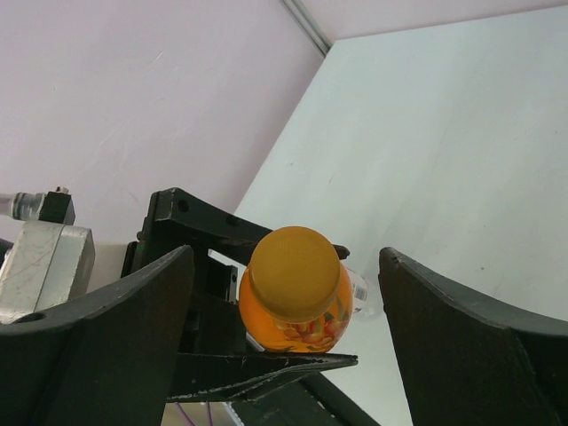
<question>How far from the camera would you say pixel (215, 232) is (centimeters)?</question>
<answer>20.8</answer>
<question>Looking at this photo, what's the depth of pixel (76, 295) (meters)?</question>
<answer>0.142</answer>
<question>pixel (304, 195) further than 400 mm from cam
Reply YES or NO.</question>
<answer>YES</answer>
